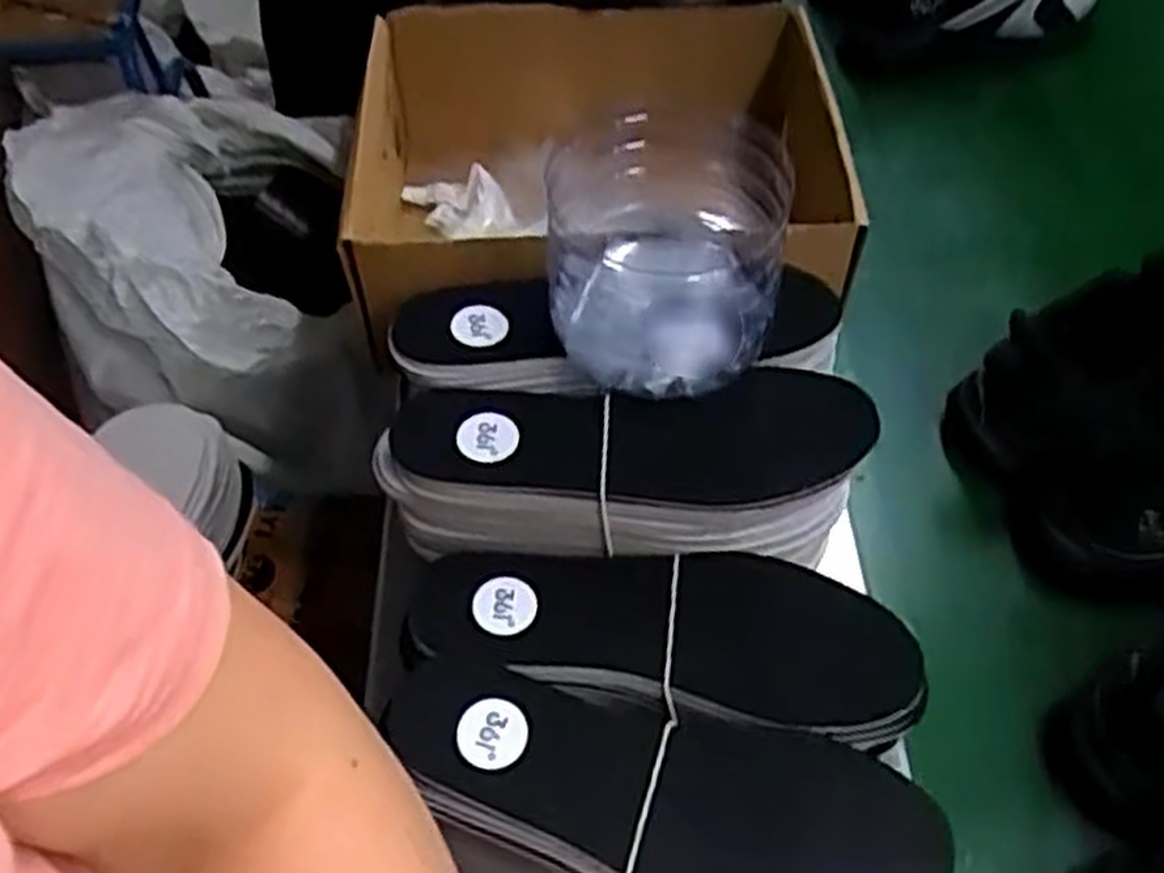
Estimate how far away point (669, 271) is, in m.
0.420
